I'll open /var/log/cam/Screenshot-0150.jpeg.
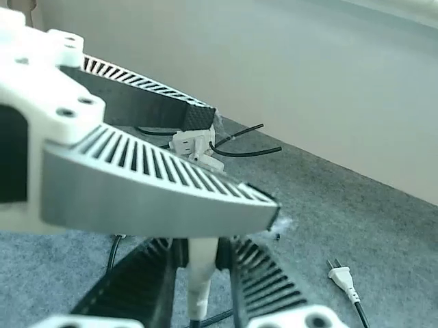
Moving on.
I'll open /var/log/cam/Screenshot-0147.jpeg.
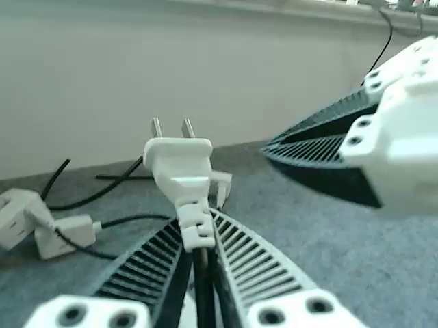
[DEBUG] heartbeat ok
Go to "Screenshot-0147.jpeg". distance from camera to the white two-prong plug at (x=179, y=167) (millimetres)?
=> 123 millimetres.
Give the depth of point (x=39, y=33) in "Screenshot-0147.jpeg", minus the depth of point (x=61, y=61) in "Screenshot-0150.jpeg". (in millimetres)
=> 232 millimetres.
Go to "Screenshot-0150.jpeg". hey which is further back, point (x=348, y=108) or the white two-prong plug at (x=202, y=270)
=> Point (x=348, y=108).
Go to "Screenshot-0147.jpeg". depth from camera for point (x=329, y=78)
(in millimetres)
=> 632 millimetres.
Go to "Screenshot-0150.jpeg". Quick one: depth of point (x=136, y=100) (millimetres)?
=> 156 millimetres.
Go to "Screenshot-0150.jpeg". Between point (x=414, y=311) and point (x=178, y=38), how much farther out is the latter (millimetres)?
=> 224 millimetres.
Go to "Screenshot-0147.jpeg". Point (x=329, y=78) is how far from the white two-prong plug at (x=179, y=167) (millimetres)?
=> 590 millimetres.
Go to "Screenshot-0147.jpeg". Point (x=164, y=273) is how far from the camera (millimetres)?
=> 91 millimetres.
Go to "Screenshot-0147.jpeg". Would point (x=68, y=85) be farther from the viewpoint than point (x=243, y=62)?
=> No.
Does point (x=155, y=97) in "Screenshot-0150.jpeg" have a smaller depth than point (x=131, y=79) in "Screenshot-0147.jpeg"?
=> Yes.
